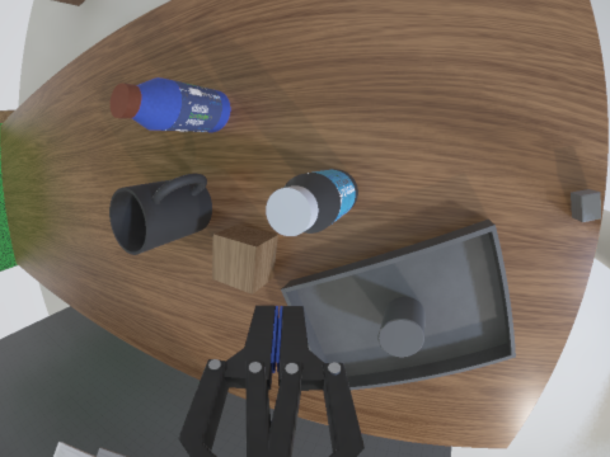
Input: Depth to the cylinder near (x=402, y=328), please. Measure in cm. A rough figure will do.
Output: 23 centimeters
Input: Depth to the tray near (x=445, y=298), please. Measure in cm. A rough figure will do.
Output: 26 centimeters
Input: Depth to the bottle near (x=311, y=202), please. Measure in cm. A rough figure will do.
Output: 18 centimeters
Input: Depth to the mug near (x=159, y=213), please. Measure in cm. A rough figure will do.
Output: 26 centimeters
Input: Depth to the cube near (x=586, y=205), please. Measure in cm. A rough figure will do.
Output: 17 centimeters
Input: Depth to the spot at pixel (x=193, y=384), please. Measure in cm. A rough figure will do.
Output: 79 centimeters
